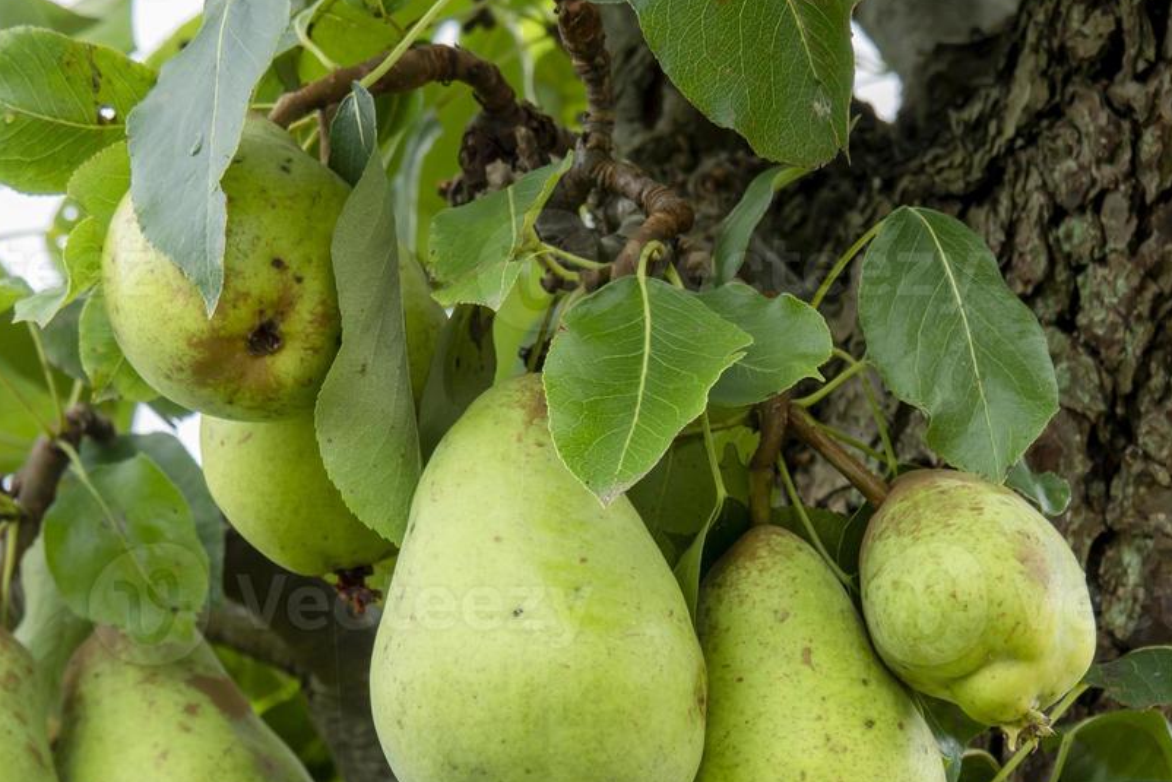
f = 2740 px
From one end to the other, the green leaf seen at x=371, y=366 is roughly eight centimetres.
As far as I can tell, the green pear seen at x=534, y=651 is fifty-two centimetres from the camera.
